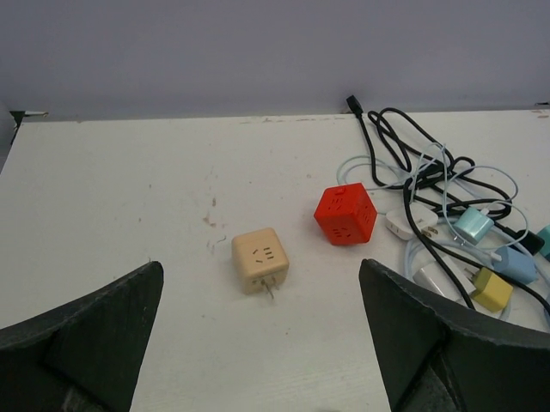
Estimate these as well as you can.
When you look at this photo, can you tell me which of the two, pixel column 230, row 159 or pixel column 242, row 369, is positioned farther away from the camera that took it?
pixel column 230, row 159
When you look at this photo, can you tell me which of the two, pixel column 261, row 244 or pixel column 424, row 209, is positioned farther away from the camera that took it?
pixel column 424, row 209
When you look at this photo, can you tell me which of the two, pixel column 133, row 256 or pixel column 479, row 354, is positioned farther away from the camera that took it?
pixel column 133, row 256
